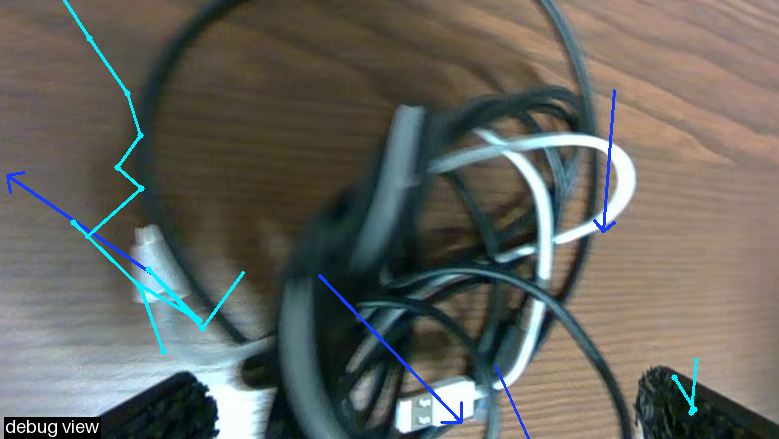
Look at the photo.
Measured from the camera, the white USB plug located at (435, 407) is sixteen centimetres away.
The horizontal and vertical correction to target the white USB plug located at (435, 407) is zero centimetres to the right and five centimetres down.
